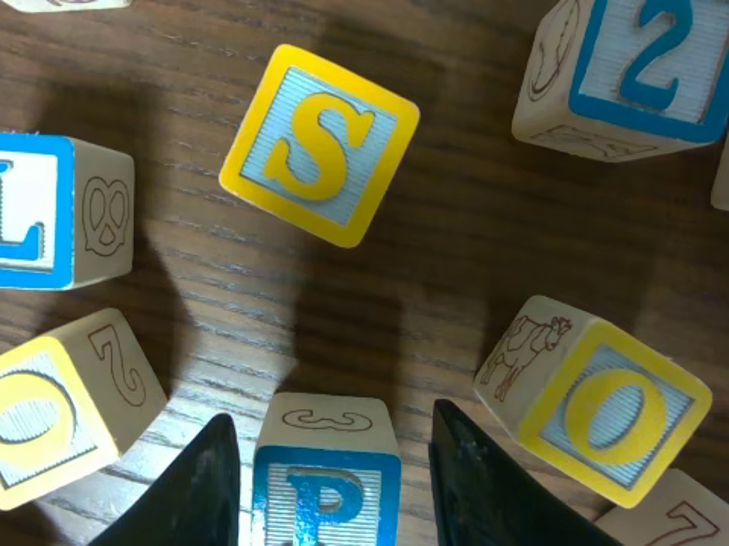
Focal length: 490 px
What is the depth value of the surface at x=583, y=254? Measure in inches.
5.1 inches
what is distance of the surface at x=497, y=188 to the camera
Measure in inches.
5.0 inches
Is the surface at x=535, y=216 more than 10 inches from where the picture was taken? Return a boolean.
false
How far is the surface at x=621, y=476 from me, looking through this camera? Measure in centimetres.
10.3 centimetres
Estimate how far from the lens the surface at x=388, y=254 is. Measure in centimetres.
12.6 centimetres
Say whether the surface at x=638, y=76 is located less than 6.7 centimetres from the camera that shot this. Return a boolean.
false
